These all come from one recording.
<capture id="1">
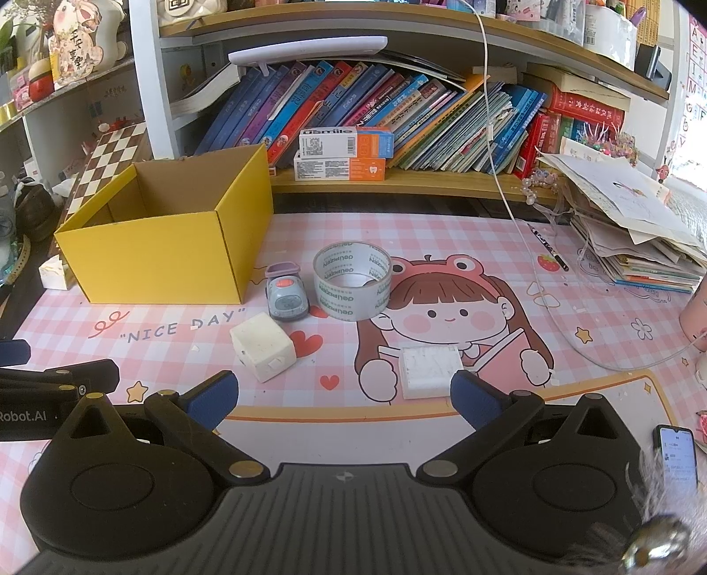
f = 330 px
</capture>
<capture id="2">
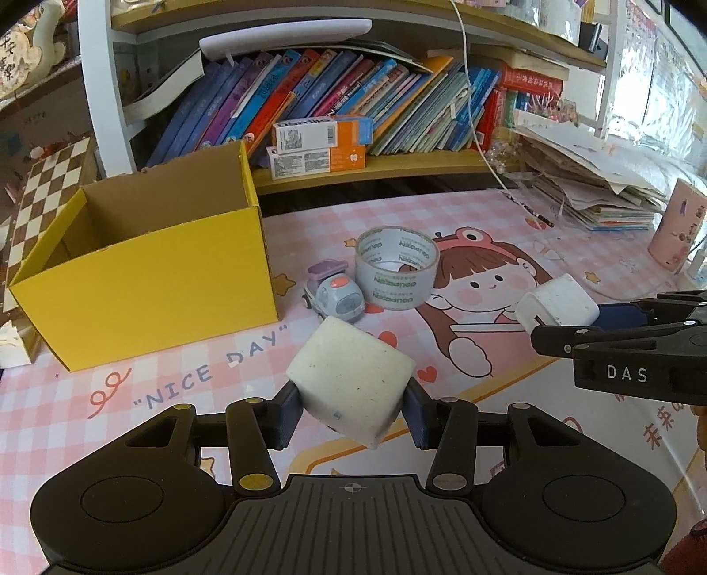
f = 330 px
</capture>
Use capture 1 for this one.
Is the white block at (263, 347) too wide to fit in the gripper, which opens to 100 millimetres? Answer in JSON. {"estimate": false}
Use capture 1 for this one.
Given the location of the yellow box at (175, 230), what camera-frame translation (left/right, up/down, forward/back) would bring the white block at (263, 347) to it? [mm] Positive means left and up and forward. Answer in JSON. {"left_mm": 95, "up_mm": 108, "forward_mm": 12}
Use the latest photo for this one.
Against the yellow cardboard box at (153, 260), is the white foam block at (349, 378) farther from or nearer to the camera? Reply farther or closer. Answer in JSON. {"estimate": "closer"}
